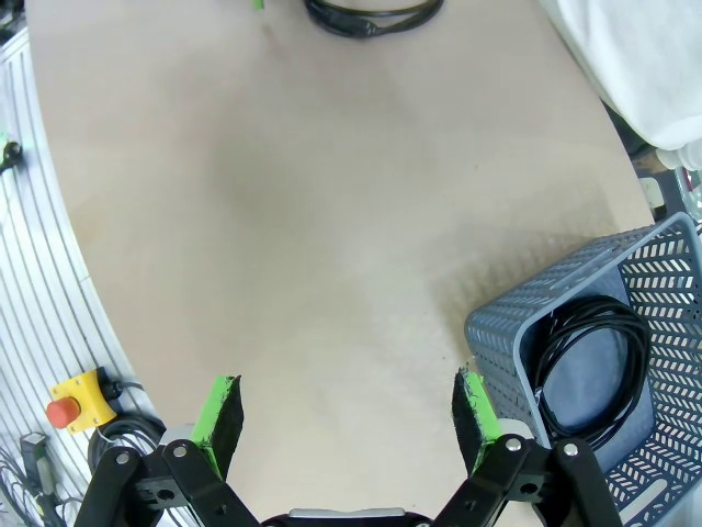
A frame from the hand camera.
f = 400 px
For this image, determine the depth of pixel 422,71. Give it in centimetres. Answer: 36.1 cm
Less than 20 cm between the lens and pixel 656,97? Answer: no
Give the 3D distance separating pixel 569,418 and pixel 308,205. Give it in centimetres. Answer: 35.9 cm
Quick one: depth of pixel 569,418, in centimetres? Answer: 37.3 cm
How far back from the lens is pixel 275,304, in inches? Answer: 13.9 in
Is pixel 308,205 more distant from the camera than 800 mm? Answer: no
